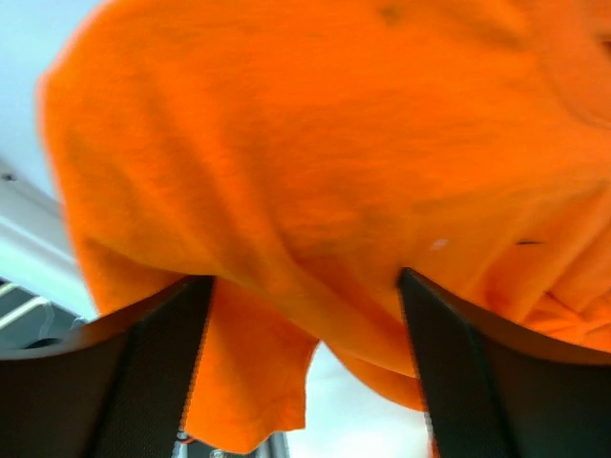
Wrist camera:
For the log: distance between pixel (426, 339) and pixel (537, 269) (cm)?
Roughly 9.8 cm.
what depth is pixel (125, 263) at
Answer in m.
Maybe 0.135 m.
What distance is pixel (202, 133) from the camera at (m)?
0.128 m or so.
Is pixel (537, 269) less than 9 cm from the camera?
No
